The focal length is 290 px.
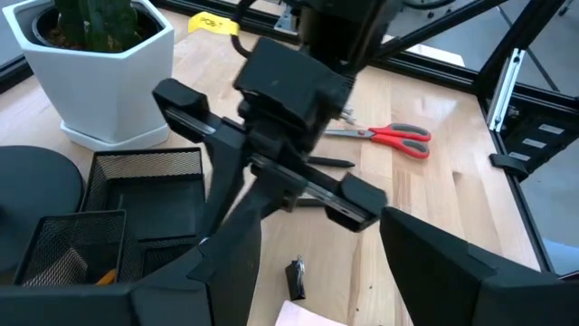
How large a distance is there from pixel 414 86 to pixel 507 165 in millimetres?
222

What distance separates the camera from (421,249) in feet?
0.26

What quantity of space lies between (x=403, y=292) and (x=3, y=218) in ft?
1.09

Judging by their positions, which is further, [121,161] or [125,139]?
[125,139]

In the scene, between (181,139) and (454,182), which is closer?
(181,139)

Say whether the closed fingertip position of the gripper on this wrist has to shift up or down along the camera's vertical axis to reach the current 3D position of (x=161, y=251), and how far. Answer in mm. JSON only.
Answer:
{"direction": "down", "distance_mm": 55}

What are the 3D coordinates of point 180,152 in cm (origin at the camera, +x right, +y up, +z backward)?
(-11.9, 1.4, -31.1)

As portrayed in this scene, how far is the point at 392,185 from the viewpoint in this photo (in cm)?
39.9

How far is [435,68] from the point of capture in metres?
0.62

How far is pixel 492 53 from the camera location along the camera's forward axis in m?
0.56

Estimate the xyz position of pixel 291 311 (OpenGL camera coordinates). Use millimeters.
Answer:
(0, -134, -270)

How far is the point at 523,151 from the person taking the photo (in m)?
0.66

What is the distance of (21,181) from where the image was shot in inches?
11.04

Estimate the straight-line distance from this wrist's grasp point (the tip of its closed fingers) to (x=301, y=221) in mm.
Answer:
232

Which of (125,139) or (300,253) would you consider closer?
(300,253)

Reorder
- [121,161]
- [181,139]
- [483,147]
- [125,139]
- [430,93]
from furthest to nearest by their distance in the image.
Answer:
[430,93]
[483,147]
[181,139]
[125,139]
[121,161]

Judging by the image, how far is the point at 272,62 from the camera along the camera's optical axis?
160 mm

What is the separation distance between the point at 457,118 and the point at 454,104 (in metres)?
0.04

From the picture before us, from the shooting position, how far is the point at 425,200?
391 millimetres

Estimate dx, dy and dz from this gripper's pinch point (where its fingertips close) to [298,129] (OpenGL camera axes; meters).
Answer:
(-0.006, 0.042, -0.081)

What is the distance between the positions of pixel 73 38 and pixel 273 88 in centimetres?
24.3

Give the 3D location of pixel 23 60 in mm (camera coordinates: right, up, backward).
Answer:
(-381, 151, -413)

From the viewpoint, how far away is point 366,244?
0.33 m

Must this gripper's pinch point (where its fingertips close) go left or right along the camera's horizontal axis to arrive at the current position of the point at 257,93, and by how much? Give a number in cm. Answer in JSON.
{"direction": "left", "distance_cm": 2.9}

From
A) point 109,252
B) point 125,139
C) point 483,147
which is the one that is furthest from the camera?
point 483,147

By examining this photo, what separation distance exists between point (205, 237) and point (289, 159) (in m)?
0.08

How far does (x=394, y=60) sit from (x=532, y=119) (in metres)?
0.31
